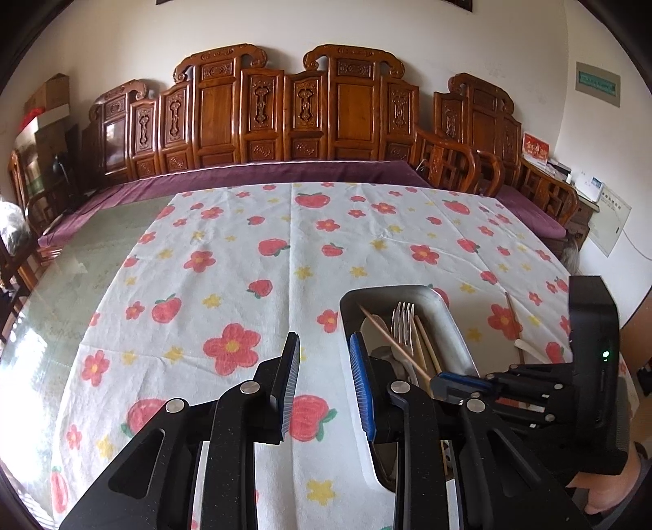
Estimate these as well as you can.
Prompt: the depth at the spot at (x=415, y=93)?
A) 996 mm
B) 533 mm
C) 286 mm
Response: A)

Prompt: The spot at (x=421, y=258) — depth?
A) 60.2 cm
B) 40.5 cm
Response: B)

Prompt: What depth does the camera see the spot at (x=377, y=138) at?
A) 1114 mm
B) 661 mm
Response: A)

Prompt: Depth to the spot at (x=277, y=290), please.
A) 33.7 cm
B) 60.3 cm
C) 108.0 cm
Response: A)

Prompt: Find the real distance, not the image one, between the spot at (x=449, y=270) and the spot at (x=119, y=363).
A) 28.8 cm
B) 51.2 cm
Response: B)

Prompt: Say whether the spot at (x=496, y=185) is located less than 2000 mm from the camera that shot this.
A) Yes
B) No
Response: A)

